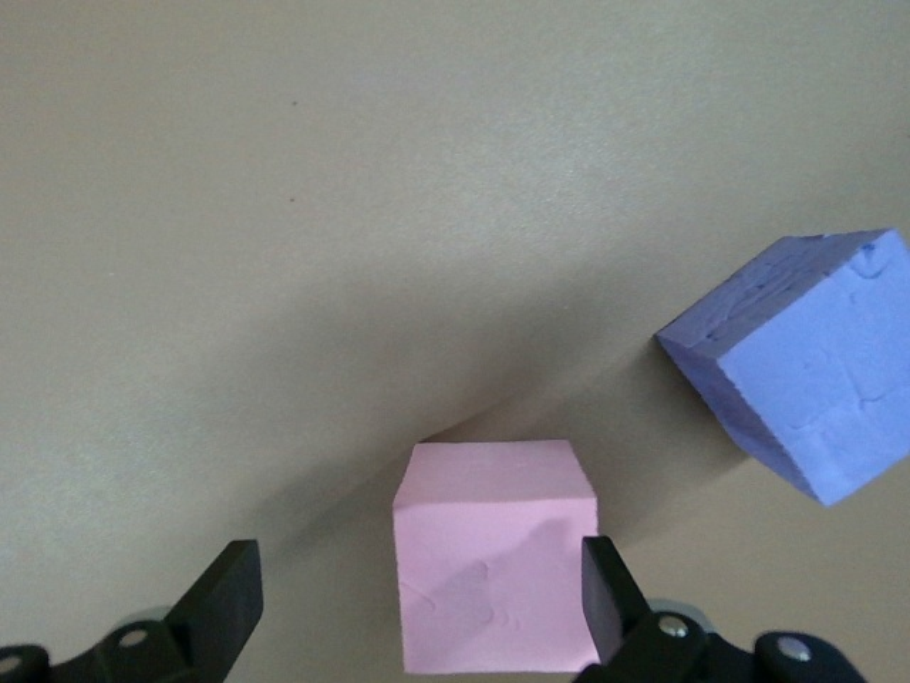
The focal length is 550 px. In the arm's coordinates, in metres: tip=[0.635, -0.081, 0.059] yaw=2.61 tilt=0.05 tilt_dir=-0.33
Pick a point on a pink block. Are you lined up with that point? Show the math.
Pink block: pixel (494, 518)
Going straight down, the gripper lands at: (424, 532)
Offset right in the picture ≈ 0.022 m
Offset up in the picture ≈ 0.005 m
Picture right, in the arm's axes = (cos(yaw), sin(yaw)) = (cos(2.61), sin(2.61)) = (-0.862, 0.507)
Picture up, in the arm's axes = (-sin(yaw), cos(yaw)) = (-0.507, -0.862)
Move = offset right * picture right + offset up * picture up = 0.022 * (-0.862, 0.507) + 0.005 * (-0.507, -0.862) = (-0.021, 0.007) m
New position = tip + move = (0.635, -0.081) + (-0.021, 0.007) = (0.614, -0.074) m
Distance to move = sqrt((-0.021)^2 + 0.007^2) = 0.022 m
Lined up (within 0.02 m)? 0.022 >= 0.02, so no
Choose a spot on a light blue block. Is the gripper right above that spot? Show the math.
Light blue block: pixel (794, 349)
Going straight down, the gripper lands at: (424, 532)
Offset right in the picture ≈ 0.107 m
Offset up in the picture ≈ 0.057 m
Picture right, in the arm's axes = (cos(yaw), sin(yaw)) = (cos(2.61), sin(2.61)) = (-0.862, 0.507)
Picture up, in the arm's axes = (-sin(yaw), cos(yaw)) = (-0.507, -0.862)
Move = offset right * picture right + offset up * picture up = 0.107 * (-0.862, 0.507) + 0.057 * (-0.507, -0.862) = (-0.121, 0.005) m
New position = tip + move = (0.635, -0.081) + (-0.121, 0.005) = (0.514, -0.076) m
Distance to move = sqrt((-0.121)^2 + 0.005^2) = 0.121 m
Lined up (within 0.02 m)? 0.121 >= 0.02, so no
